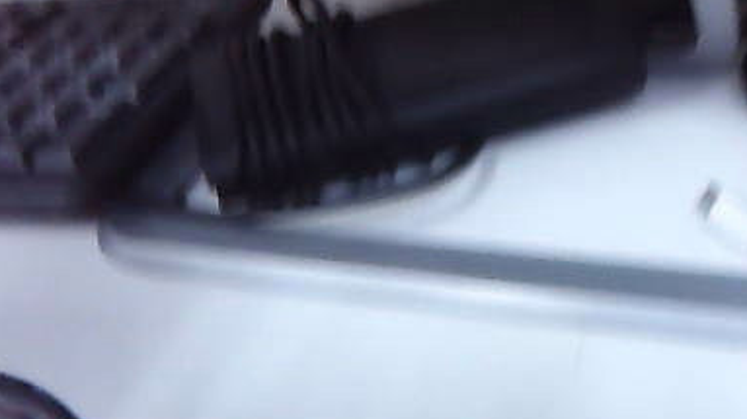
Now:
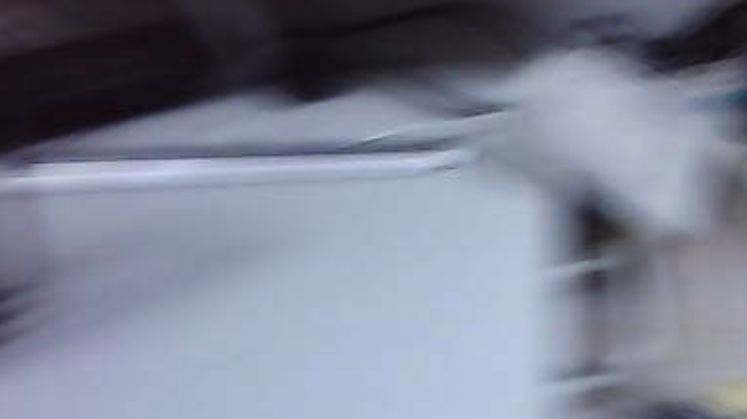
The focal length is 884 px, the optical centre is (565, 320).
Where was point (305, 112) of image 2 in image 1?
out of view
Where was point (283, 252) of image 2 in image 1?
out of view
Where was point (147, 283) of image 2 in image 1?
out of view
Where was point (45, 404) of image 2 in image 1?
out of view
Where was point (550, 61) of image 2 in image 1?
out of view
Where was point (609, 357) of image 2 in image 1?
out of view
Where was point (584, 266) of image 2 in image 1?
out of view
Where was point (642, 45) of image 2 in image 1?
out of view
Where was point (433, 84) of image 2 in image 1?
out of view
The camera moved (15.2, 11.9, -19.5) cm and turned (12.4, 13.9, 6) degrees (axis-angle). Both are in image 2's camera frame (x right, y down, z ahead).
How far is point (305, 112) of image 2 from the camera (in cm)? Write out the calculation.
Match in image 1: out of view, so can't triangulate
Depth by eye: about 48.8 cm
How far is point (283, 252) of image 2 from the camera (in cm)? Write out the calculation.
Match in image 1: out of view, so can't triangulate
Depth by eye: about 35.9 cm
